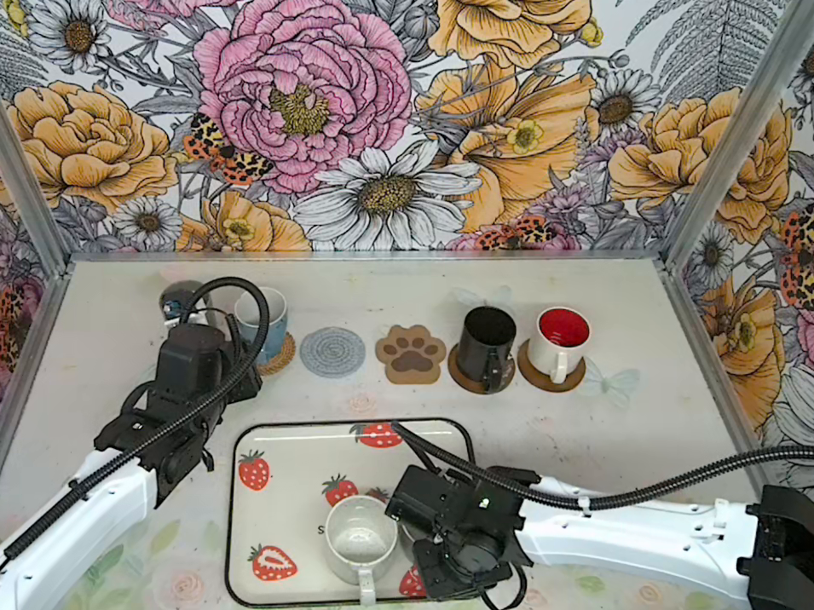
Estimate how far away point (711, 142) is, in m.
1.102
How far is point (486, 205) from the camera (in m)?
1.199
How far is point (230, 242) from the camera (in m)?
1.273
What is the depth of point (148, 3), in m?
0.926
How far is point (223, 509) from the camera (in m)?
0.915
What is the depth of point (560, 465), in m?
0.970
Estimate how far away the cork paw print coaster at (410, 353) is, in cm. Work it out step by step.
Endpoints: (375, 353), (446, 353)
True size: about 12.0 cm
Size in pixels = 446 - 375 = 71 px
Focal length: about 650 px
Depth = focal length * true size / size in pixels = 650 * 12.0 / 71 = 109.9 cm
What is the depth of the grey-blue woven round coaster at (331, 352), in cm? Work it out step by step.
Endpoints: (297, 352), (365, 352)
True size: about 11.4 cm
Size in pixels = 365 - 297 = 68 px
Depth = focal length * true size / size in pixels = 650 * 11.4 / 68 = 109.0 cm
